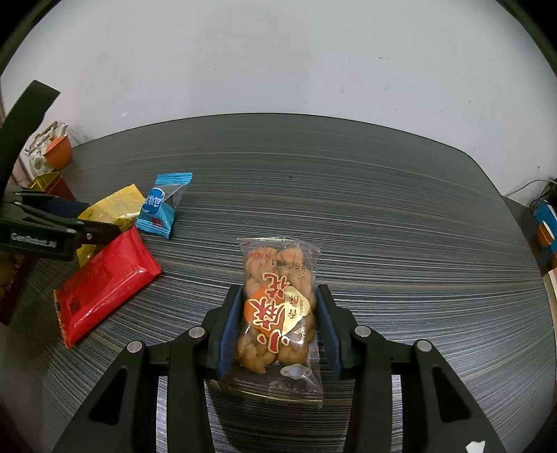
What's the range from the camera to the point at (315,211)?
About 17.6 centimeters.
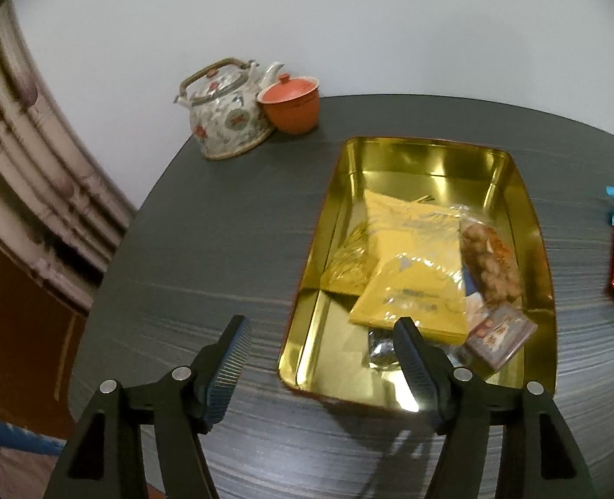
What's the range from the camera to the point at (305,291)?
About 17.9 centimeters.
